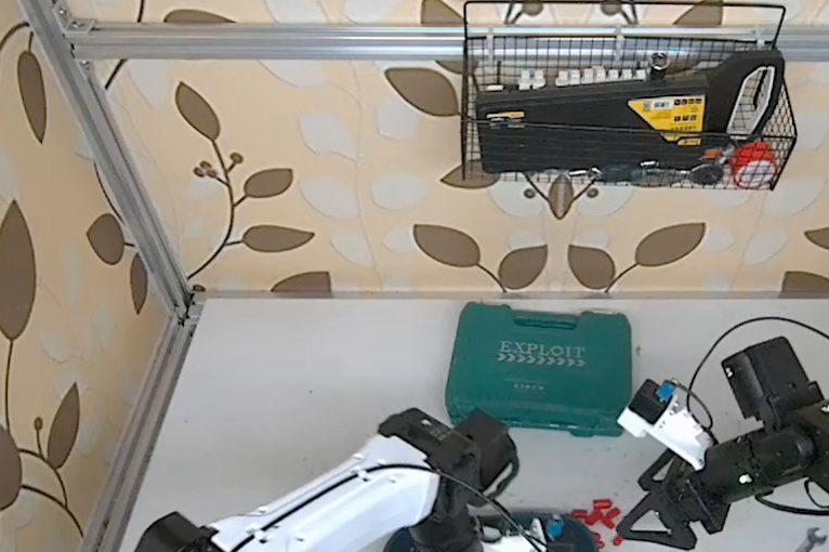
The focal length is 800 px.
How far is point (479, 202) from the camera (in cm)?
113.5
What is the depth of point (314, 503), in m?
0.54
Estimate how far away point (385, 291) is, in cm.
126.7
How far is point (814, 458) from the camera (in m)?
0.64
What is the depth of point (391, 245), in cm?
119.6
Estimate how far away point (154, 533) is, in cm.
48.2
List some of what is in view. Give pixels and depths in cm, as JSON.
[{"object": "red white tape roll", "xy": [754, 162], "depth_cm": 87.5}]
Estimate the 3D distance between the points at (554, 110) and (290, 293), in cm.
59.8
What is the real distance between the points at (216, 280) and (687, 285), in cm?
73.9
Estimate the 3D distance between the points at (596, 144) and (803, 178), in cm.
39.4
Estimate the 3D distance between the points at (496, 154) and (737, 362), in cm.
35.2
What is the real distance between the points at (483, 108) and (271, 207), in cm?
43.6
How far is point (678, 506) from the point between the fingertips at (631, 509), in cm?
9.6
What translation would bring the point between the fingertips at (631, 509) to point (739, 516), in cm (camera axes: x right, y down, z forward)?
9.2, -0.5, -7.3
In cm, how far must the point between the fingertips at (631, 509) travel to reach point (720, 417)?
14.7
